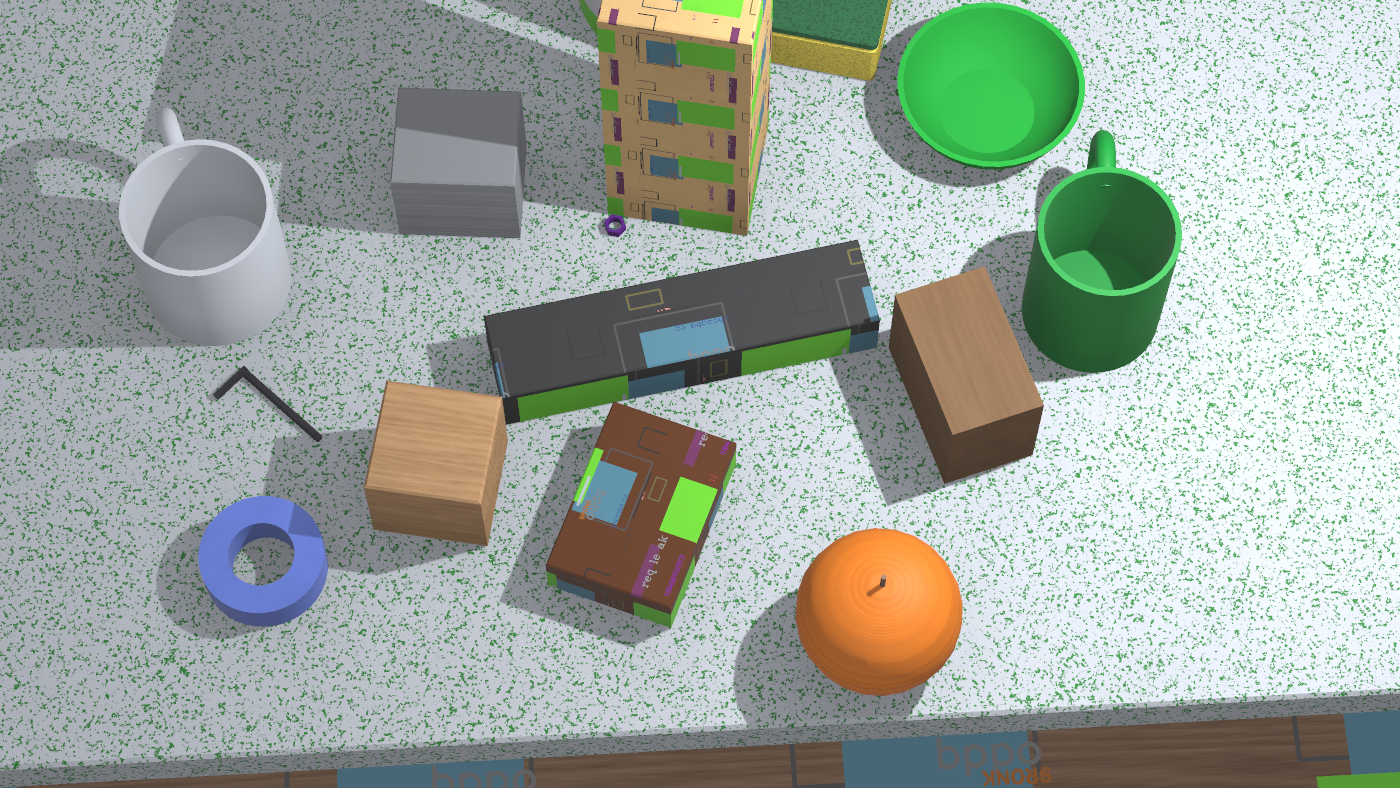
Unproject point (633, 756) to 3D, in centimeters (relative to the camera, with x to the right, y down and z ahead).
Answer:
(-4.5, 24.6, 226.9)

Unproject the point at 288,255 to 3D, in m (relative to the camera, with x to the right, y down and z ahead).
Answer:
(-0.207, -0.070, 1.687)

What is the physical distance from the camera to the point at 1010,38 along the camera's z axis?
1.718 m

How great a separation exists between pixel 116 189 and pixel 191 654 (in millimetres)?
256

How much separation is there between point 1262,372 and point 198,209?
53.8 cm

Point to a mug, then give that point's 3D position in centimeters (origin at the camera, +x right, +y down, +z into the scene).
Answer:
(203, 229), at (-25.0, -8.3, 168.8)

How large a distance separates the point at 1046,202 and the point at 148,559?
466 mm

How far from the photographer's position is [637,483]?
1.606 metres

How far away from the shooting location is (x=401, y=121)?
5.418 feet

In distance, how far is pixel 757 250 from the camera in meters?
1.688

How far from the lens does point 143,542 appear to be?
162.4 centimetres

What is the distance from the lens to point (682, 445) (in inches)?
63.52

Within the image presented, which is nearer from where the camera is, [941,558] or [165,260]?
[941,558]

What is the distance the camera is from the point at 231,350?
1666 mm

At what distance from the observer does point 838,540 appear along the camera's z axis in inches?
61.68

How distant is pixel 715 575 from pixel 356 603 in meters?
0.173
